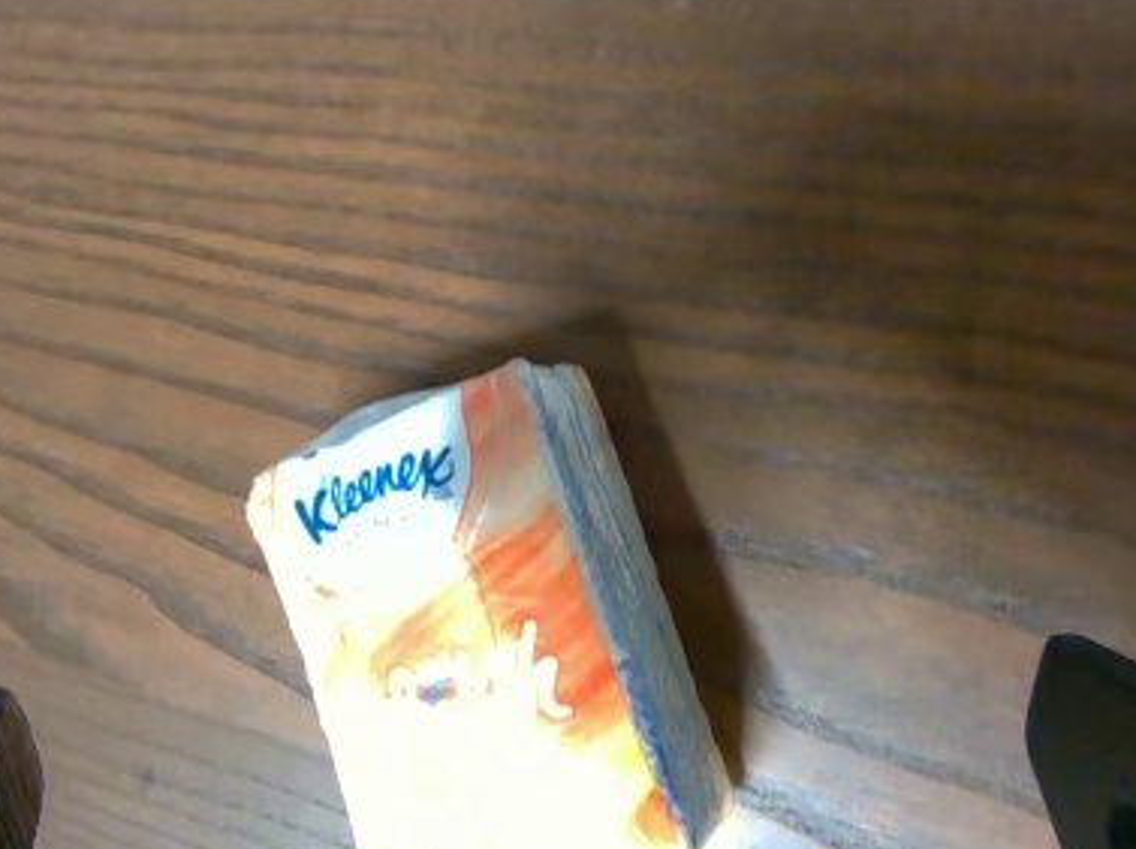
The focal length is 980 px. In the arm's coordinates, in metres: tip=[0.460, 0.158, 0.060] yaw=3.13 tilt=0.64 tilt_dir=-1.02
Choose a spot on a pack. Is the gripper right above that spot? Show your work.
Pack: pixel (498, 645)
Going straight down, the gripper lands at: (610, 683)
Gap right in the image ≈ -0.015 m
Gap up in the image ≈ 0.004 m
Image right, in the arm's axes = (cos(yaw), sin(yaw)) = (cos(3.13), sin(3.13)) = (-1.000, 0.012)
Image up, in the arm's axes = (-sin(yaw), cos(yaw)) = (-0.012, -1.000)
Move = gap right × image right + gap up × image up = -0.015 × (-1.000, 0.012) + 0.004 × (-0.012, -1.000) = (0.015, -0.004) m
Target = tip + move = (0.460, 0.158) + (0.015, -0.004) = (0.475, 0.154) m
Length of the move = √(0.015² + (-0.004)²) = 0.016 m
Lined up (within 0.02 m)? 0.016 < 0.02, so yes
